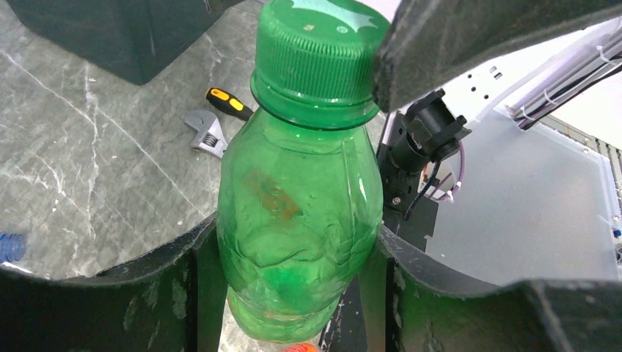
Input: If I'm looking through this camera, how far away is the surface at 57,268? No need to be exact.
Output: Depth: 35 centimeters.
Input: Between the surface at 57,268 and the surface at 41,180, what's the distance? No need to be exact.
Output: Approximately 12 centimeters.
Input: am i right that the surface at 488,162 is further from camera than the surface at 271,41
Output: Yes.
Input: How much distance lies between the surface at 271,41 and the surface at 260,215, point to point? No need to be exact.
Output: Somewhere around 5 centimeters.
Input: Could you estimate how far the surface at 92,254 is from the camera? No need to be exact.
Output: Its depth is about 37 centimeters.
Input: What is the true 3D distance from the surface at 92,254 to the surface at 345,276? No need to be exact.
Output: Looks like 38 centimeters.
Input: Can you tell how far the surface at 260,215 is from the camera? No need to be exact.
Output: 9 centimeters or so.
